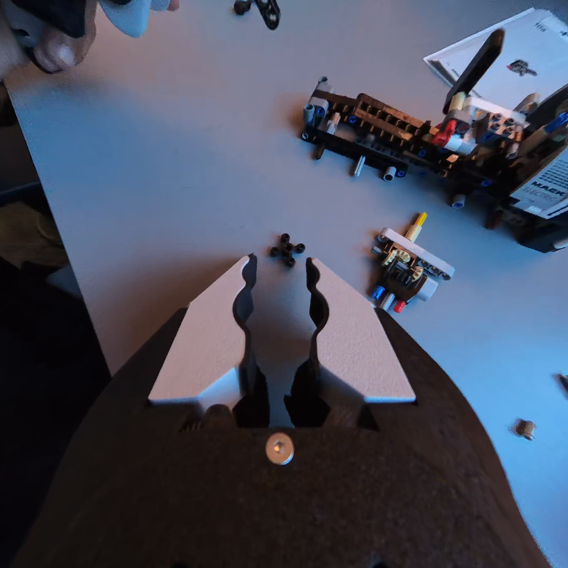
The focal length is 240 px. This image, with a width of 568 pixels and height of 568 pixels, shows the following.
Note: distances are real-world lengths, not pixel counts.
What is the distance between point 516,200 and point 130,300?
254mm

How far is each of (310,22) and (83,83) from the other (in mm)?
213

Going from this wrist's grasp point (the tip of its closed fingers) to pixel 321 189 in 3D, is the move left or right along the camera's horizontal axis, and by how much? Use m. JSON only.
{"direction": "right", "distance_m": 0.029}

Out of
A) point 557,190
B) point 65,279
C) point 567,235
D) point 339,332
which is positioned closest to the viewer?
point 339,332

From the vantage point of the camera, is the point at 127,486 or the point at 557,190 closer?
the point at 127,486

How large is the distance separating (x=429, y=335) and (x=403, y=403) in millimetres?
113

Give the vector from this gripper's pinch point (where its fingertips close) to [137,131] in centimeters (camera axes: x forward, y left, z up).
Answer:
(2.9, 11.1, 10.1)

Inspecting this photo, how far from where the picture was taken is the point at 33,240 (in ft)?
2.92

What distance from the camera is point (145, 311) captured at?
5.72 inches

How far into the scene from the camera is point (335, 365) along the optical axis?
0.234 ft

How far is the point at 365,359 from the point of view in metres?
0.07

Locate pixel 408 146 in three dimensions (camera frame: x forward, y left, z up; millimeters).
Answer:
(172, -90, 100)

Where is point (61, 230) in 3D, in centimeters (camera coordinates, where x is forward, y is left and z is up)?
(15.5, 14.5, 3.5)

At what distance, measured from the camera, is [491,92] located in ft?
0.71

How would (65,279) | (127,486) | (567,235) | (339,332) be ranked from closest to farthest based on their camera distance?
(127,486)
(339,332)
(567,235)
(65,279)

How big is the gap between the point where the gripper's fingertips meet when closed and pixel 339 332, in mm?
79

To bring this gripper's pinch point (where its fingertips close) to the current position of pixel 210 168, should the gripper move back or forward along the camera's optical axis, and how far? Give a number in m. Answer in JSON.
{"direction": "forward", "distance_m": 0.025}

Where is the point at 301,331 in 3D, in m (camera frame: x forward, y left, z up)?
(0.150, -0.011, -0.030)

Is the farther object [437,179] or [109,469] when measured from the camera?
[437,179]

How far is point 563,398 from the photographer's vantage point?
150mm

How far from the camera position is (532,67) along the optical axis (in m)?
0.23

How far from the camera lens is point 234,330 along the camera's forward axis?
3.28 inches

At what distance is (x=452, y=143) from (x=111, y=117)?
0.24 m

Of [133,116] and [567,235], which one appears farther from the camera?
[133,116]

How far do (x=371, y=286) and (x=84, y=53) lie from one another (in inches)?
9.85

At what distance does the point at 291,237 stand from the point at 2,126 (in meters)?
0.32

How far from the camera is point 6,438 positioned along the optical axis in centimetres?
15.0
